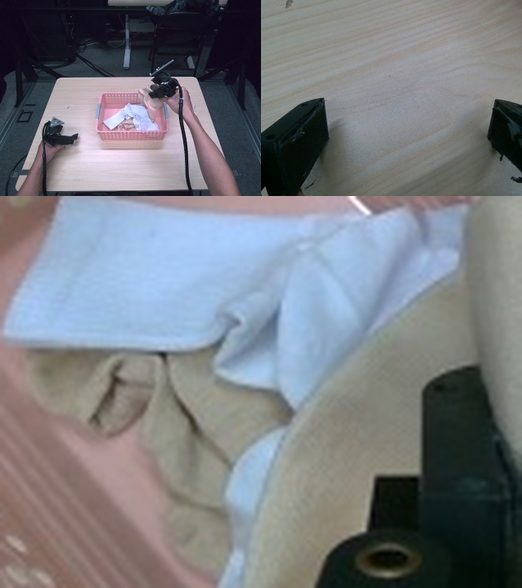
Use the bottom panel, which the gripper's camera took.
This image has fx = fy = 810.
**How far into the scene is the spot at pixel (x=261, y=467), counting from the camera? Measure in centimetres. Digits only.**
25.6

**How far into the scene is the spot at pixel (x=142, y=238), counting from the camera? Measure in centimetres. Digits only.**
31.9

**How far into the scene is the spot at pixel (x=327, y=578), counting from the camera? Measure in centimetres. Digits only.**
7.0

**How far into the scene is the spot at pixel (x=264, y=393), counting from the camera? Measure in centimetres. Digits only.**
26.8

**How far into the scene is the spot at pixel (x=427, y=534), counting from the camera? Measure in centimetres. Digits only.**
7.7

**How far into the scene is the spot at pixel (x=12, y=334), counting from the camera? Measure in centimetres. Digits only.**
29.9

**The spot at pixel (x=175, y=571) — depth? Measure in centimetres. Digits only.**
28.4

